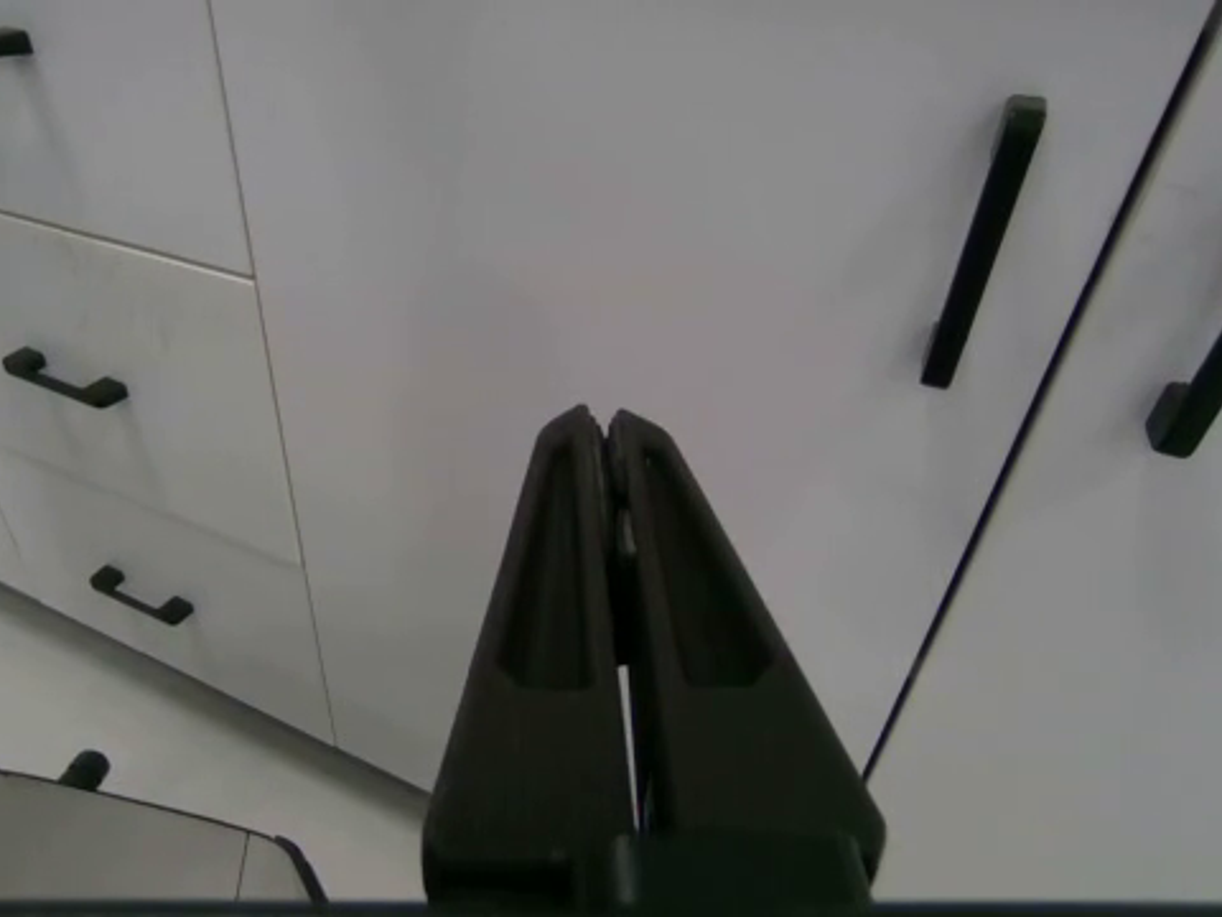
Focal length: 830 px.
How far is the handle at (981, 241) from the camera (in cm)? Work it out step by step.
Real size ≈ 9.6 cm
Edge pixels: (934, 385), (1030, 97)
Apparent size = √((1030 − 934)² + (385 − 97)²) = 304 px
Depth = focal length × real size / apparent size = 830 × 9.6 / 304 = 26.2 cm
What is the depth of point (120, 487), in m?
0.639
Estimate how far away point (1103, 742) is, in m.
0.364
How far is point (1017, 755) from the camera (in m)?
0.389
